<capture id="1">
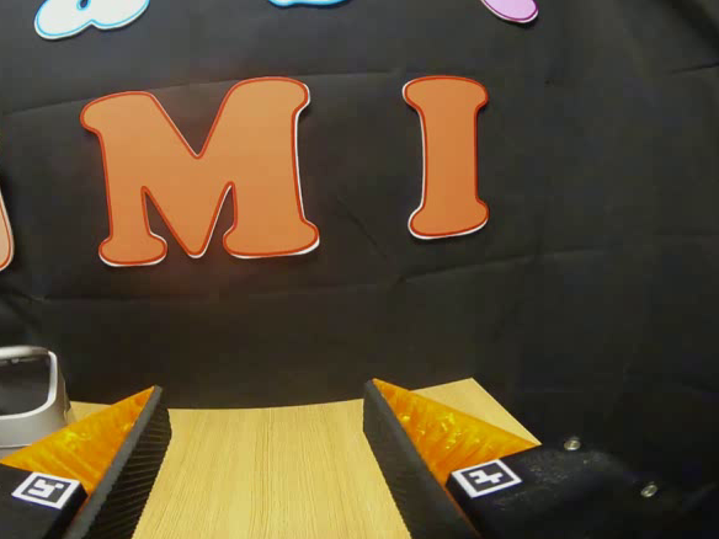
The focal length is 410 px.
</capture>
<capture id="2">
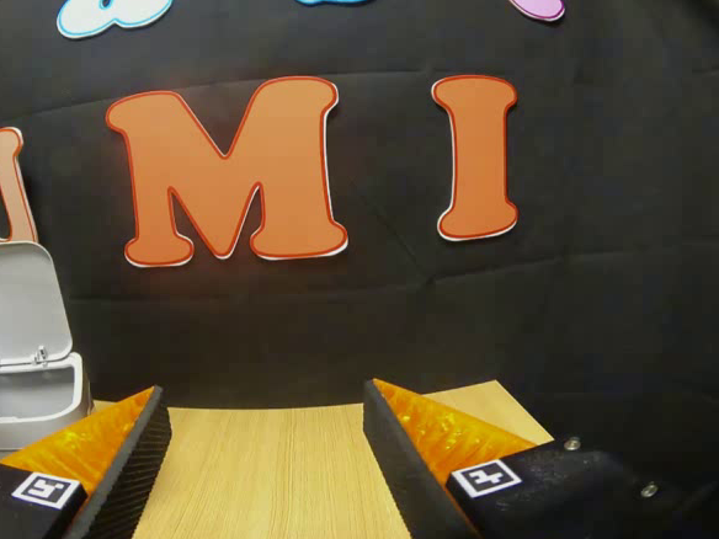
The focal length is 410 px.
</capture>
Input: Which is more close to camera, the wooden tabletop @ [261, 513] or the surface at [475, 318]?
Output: wooden tabletop @ [261, 513]
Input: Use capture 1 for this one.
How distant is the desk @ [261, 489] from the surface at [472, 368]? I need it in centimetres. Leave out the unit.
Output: 56.8
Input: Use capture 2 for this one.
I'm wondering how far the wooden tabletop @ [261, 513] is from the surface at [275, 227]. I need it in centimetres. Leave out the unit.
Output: 52.8
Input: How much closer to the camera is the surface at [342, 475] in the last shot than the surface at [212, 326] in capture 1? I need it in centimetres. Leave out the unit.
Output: 13.1
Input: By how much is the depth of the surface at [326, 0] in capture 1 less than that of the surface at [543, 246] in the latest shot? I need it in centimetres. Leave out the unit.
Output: 23.1
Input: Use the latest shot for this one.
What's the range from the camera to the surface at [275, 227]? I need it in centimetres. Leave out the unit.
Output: 65.9
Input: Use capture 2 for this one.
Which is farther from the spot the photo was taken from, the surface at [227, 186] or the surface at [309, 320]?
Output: surface at [309, 320]
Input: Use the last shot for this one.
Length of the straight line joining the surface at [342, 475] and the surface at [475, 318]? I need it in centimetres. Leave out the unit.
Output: 44.0
